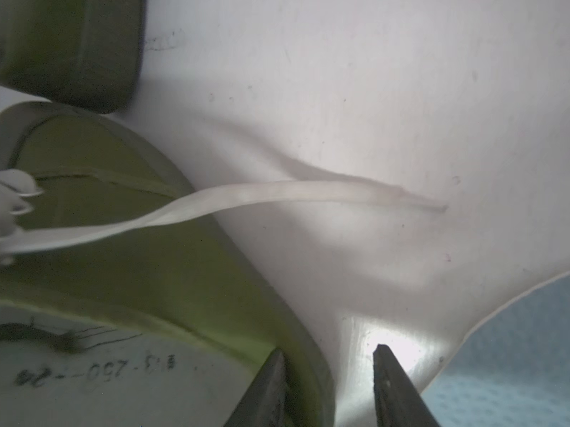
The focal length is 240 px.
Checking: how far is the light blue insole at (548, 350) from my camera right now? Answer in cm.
around 8.3 centimeters
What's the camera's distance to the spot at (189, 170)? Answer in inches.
around 6.3 inches
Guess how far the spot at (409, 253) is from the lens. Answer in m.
around 0.107 meters
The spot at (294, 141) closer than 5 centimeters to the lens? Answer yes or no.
no
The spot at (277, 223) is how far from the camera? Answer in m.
around 0.135 meters
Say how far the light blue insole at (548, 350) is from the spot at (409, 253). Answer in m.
around 0.060 meters
